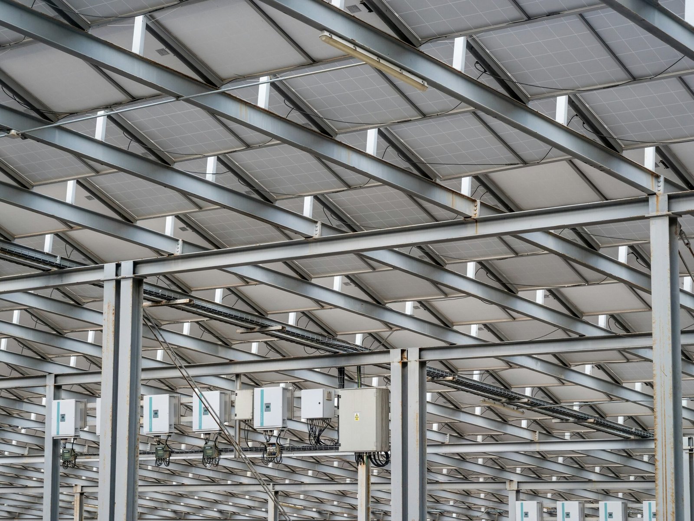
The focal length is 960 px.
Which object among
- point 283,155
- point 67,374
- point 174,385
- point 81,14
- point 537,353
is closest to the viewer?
point 81,14

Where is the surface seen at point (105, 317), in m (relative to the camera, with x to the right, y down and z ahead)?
(-4.85, 1.14, 19.28)

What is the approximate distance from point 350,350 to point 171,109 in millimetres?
12822

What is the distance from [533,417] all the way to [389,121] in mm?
24645

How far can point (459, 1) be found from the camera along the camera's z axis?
12578 millimetres

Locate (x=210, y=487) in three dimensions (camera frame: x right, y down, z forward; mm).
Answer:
(-6884, 11437, 48562)

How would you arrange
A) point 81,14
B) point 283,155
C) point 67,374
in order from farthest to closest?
point 67,374, point 283,155, point 81,14

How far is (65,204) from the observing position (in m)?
18.7

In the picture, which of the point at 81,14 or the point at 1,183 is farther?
the point at 1,183

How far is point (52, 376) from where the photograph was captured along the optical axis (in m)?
29.3

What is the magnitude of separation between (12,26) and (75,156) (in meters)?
5.41

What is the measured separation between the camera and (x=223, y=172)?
18094 mm

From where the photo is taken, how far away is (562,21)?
13.1 m

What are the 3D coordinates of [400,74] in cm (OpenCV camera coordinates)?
(65, -227, 1174)

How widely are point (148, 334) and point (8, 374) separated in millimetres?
9124

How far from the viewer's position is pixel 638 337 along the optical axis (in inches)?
898

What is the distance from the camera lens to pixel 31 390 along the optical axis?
3638 cm

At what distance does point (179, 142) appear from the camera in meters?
16.9

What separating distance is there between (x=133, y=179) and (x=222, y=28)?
5.88 m

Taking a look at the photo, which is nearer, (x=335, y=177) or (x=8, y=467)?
(x=335, y=177)

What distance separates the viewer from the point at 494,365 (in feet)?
98.9

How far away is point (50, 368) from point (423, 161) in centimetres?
1882

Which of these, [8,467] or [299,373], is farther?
[8,467]
